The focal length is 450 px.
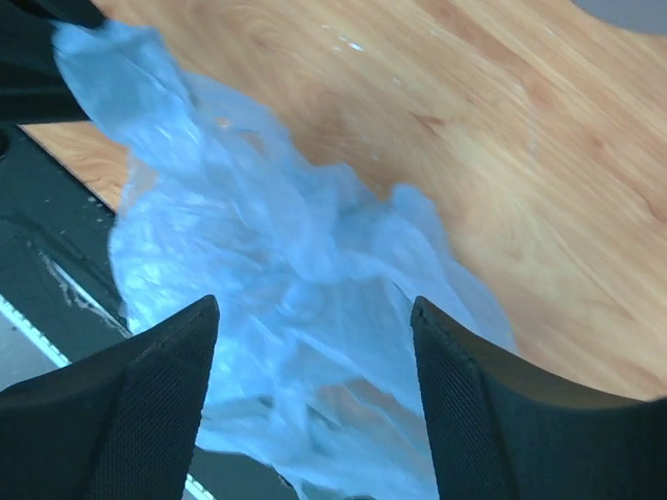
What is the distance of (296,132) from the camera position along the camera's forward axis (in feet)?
1.069

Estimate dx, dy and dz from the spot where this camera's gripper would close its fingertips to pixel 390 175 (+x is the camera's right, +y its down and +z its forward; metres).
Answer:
(0.047, -0.071, 0.169)

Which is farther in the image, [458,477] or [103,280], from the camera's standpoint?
[103,280]

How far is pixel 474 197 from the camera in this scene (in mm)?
310

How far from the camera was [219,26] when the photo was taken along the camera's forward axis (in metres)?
0.329

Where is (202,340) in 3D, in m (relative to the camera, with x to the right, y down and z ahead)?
(-0.038, 0.026, 0.129)

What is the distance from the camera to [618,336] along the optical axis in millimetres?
301

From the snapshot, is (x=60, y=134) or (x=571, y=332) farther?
(x=60, y=134)

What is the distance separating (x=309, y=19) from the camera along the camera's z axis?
0.319 metres

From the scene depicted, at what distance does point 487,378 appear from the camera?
80mm

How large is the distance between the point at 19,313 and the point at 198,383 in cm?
33.1

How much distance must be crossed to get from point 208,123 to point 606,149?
0.876 feet

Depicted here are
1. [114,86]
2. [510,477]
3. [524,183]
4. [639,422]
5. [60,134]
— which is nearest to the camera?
[639,422]

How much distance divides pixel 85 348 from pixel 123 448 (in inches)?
12.84

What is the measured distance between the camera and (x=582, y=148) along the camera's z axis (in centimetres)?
29.7

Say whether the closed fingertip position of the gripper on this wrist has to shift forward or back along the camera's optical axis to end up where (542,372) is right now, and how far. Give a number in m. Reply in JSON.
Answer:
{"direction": "back", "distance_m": 0.064}

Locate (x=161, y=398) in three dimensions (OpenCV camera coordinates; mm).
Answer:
(-38, 33, 99)

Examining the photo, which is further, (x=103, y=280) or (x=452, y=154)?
(x=103, y=280)

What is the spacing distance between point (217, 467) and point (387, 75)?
12.69 inches

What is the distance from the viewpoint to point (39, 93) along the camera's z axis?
0.138 metres

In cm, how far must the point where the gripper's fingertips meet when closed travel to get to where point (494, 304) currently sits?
19.9

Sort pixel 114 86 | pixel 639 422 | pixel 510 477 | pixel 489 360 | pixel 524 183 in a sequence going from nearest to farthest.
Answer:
1. pixel 639 422
2. pixel 510 477
3. pixel 489 360
4. pixel 114 86
5. pixel 524 183

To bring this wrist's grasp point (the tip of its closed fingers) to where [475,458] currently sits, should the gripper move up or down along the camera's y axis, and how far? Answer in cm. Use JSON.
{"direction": "down", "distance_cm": 2.0}

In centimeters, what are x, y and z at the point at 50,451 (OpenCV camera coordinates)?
(-3.9, 2.8, 6.1)

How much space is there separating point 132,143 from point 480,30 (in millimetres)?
256

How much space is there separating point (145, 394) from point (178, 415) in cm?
2.3

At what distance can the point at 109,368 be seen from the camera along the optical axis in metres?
0.086
